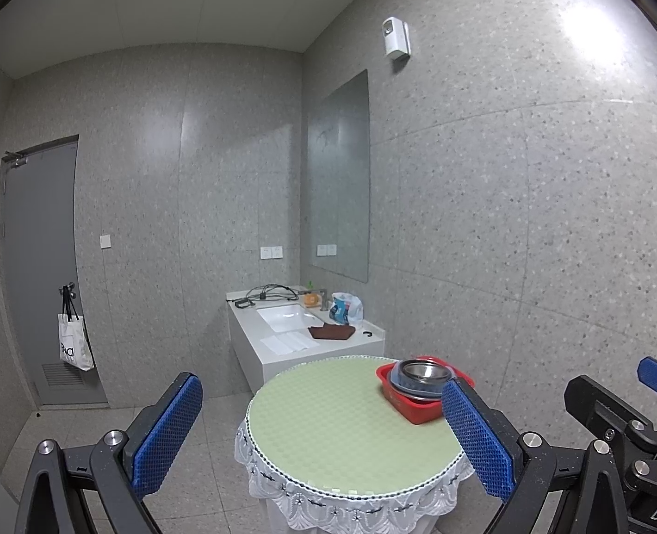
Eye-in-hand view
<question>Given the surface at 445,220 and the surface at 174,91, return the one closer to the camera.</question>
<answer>the surface at 445,220</answer>
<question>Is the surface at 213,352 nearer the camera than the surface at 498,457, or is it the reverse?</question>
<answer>the surface at 498,457</answer>
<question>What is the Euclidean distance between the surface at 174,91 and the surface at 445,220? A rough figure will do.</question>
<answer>2.2 m</answer>
